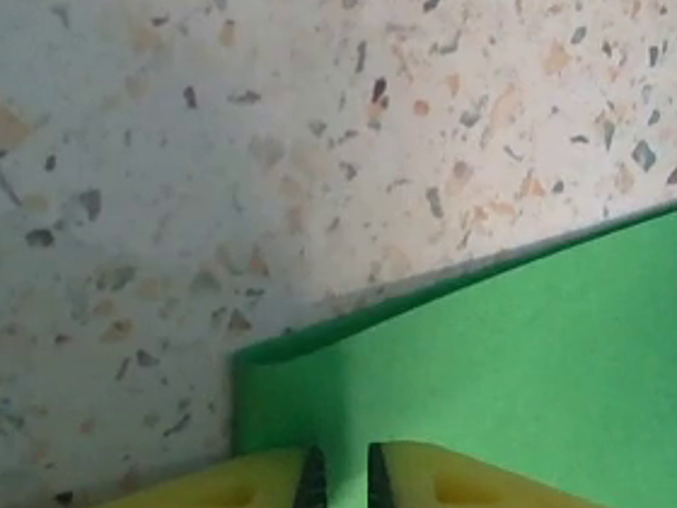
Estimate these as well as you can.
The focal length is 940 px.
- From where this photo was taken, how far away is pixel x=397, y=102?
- Depth: 3.7in.
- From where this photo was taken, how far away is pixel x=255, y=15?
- Depth: 3.2in.
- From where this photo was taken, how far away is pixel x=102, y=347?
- Depth: 3.2in.
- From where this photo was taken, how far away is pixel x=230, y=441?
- Depth: 3.6in.
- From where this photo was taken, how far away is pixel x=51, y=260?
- Depth: 3.0in.
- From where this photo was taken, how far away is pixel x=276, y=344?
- Depth: 3.6in.
